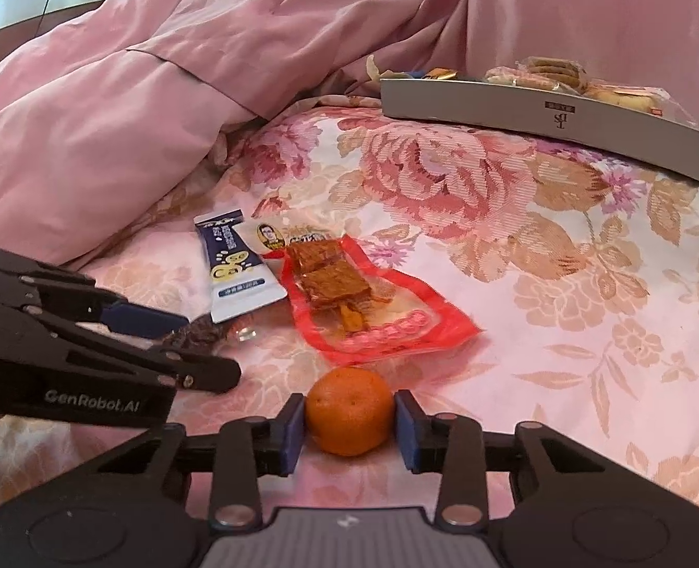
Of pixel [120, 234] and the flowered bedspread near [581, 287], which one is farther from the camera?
pixel [120, 234]
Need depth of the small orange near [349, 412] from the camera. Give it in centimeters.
11.9 centimeters
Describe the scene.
A black gripper holds a small orange fruit above a pink floral cloth, with another black gripper at the left. Behind the fruit lie a red-edged snack packet and a blue and white sachet. A shallow grey box with packaged items sits at the back, near draped pink fabric.
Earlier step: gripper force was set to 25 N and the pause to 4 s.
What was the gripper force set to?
25 N
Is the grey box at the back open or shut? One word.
Open
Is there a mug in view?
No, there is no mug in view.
